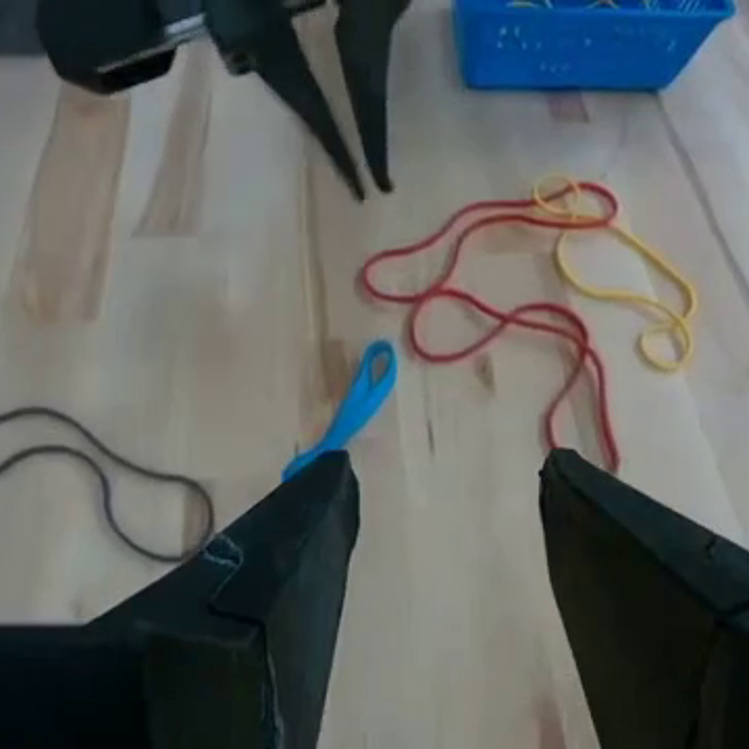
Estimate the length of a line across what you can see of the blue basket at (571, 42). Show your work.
True size ~ 13.5 cm
Edges: (458, 45), (698, 45)
Size in the image = 698 - 458 = 240 px
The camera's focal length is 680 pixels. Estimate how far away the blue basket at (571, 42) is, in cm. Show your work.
Distance = focal length * true size / size in the image = 680 * 13.5 / 240 = 38.2 cm
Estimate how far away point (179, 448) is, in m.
0.274
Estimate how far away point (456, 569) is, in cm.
25.5
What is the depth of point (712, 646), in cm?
6.1
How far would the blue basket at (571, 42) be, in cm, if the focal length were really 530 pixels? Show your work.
Distance = focal length * true size / size in the image = 530 * 13.5 / 240 = 29.8 cm
